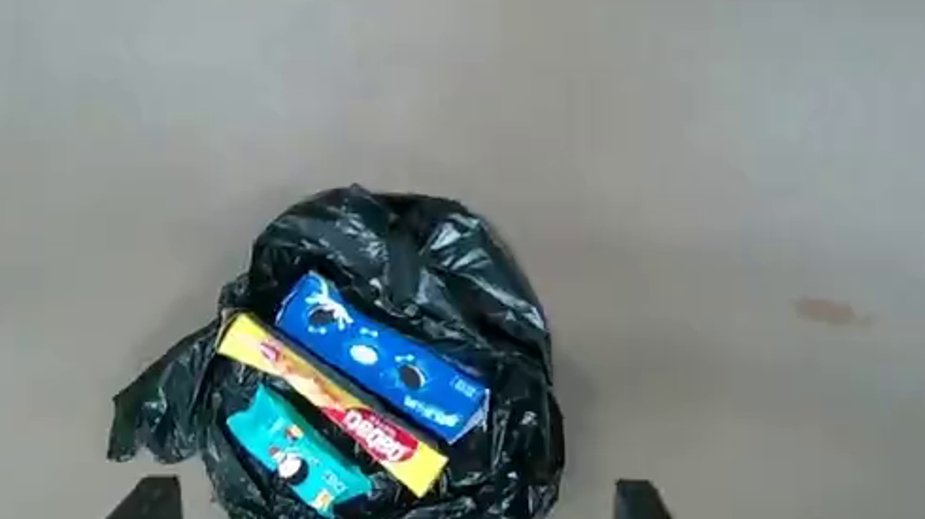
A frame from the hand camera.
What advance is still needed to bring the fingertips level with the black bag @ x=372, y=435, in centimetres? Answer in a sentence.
The axial distance from the jaws to the black bag @ x=372, y=435 is 39.5 centimetres.
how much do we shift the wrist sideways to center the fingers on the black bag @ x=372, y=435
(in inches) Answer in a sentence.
Lining my fingers up with the black bag @ x=372, y=435 takes a sideways move of 2.0 inches left.
